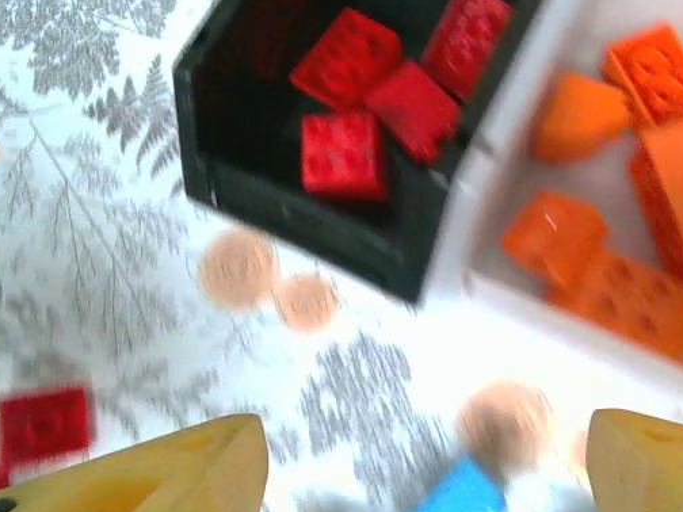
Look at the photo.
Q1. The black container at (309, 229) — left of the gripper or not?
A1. Yes

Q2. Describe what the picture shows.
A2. Seen between two yellowish gripper fingers, a black container of red toy bricks sits beside a white container of orange ones on a surface with a grey plant pattern, with a red brick and a blue object lying outside them.

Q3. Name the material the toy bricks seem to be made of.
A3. Plastic

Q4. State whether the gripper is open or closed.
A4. Open

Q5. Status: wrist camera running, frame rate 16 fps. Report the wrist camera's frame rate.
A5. 16 fps

